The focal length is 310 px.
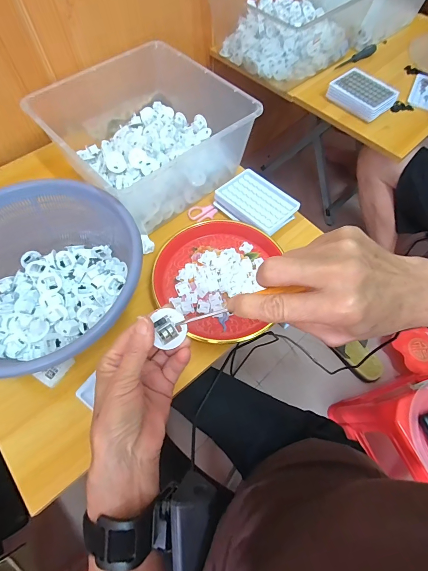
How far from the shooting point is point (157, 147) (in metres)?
0.589

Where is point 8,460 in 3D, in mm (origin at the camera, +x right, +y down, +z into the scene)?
(-267, 228, 403)

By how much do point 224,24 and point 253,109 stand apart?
49.1cm

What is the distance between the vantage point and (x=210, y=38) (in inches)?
32.57

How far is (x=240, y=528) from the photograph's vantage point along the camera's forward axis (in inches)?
14.98

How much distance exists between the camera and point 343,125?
0.722m

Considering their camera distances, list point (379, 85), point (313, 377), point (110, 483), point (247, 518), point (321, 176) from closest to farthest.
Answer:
point (110, 483)
point (247, 518)
point (379, 85)
point (313, 377)
point (321, 176)

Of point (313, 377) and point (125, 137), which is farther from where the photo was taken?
point (313, 377)

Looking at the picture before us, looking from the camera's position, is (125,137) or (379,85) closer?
(125,137)

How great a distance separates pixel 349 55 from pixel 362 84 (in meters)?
0.165

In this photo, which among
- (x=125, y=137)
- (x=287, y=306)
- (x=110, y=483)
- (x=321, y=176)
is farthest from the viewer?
(x=321, y=176)

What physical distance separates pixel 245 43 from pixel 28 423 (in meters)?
0.949

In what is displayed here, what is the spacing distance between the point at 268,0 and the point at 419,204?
2.153ft

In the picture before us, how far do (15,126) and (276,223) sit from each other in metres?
0.577

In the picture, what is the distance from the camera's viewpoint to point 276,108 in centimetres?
122.5

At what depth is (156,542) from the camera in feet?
0.768

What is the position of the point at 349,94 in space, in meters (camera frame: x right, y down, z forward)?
(0.307, -0.432, 0.700)

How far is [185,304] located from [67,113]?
0.579m

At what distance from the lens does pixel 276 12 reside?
77.4 cm

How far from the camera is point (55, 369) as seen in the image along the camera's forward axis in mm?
459

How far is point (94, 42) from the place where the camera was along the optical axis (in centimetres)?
65.3

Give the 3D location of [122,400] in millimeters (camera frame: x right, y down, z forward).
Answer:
(-68, 85, 231)

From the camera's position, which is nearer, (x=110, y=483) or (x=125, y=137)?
(x=110, y=483)
